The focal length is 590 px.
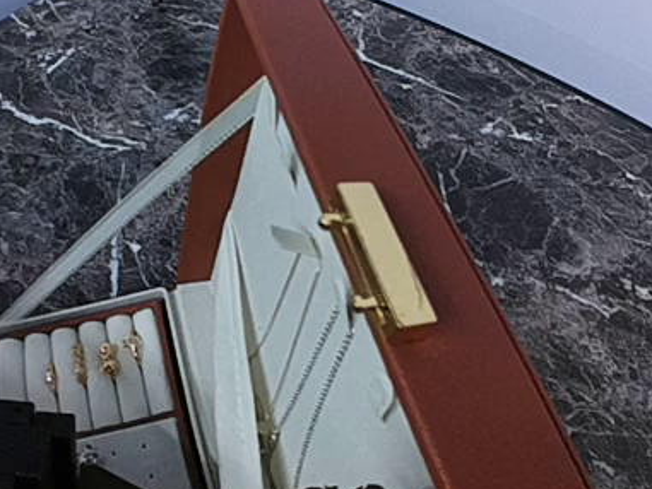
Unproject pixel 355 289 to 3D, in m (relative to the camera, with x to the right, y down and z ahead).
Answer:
(0.006, 0.009, 0.117)

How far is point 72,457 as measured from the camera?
17.4 cm

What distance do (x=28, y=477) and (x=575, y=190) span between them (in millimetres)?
400

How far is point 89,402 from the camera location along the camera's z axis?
0.828ft

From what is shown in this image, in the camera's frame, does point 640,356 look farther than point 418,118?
No

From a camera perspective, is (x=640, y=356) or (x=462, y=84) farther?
(x=462, y=84)

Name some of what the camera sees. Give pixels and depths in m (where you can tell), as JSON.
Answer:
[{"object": "gold clasp", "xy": [384, 253], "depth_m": 0.114}, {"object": "cream ribbon stay", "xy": [125, 212]}]

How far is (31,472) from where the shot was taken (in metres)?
0.14

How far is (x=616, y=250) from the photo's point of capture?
384 mm

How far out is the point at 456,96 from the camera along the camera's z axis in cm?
47.0

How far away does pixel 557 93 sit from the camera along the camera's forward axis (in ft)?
1.57

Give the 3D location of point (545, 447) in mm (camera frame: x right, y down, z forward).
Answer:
(39, 37, 97)

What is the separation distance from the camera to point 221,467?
231 millimetres

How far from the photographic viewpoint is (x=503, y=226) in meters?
0.39

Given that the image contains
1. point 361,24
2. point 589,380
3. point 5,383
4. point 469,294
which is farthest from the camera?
point 361,24

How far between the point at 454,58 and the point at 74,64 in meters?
0.35

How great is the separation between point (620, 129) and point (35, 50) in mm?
547

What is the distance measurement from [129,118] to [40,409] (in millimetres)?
266
